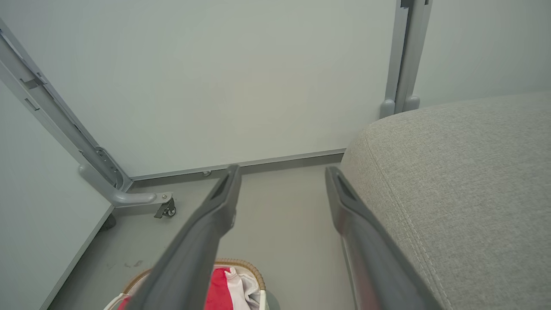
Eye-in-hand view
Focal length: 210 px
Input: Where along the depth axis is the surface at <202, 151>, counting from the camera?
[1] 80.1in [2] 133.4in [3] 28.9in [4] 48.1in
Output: 3
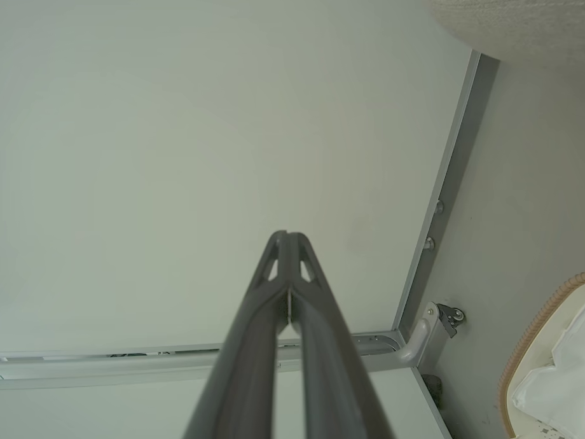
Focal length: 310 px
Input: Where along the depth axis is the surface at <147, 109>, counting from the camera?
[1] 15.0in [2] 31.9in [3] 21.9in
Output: 3
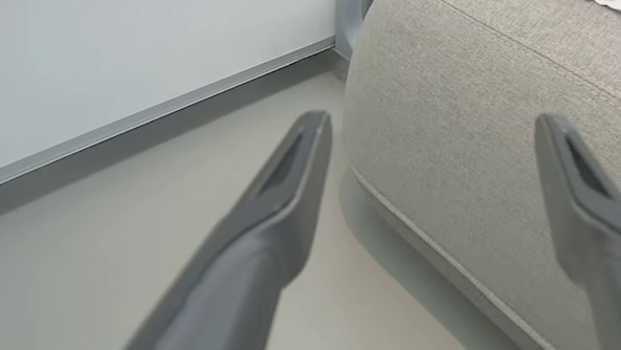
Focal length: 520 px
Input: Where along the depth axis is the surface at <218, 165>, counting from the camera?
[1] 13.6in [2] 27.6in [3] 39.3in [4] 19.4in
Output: 2
